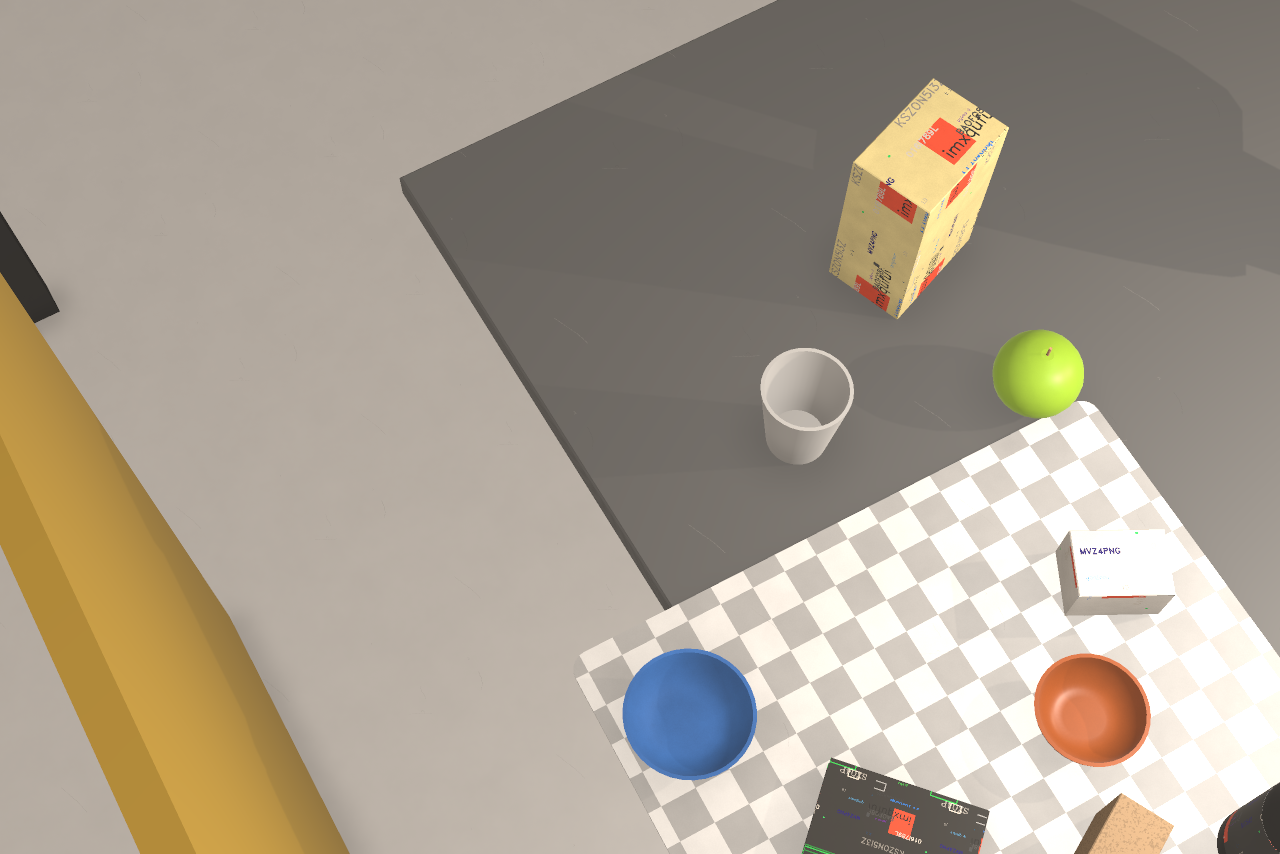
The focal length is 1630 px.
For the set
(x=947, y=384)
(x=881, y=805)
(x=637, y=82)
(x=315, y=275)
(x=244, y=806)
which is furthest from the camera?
(x=315, y=275)

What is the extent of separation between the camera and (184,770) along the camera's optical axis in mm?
782

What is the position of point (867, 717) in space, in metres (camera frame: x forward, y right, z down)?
(1.222, 0.170, 0.218)

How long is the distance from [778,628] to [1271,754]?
37.6cm

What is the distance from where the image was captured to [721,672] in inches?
47.85

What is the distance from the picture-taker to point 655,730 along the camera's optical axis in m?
1.212

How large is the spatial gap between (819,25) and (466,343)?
82.2 centimetres

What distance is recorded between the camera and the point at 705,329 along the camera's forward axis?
4.483 ft

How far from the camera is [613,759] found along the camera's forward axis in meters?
1.937

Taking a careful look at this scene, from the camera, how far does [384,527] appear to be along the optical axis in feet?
6.766

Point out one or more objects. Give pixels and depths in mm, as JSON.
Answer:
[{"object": "box", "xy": [915, 197], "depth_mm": 1231}]

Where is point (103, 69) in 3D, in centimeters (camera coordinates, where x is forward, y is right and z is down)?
(236.6, -77.9, -51.9)

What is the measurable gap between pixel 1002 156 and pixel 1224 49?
247 millimetres

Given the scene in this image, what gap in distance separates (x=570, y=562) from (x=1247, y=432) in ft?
3.073

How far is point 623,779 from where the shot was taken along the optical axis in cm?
192.7

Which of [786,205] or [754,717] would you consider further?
[786,205]

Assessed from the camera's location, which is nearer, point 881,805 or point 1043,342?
point 881,805

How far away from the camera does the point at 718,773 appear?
1.173m
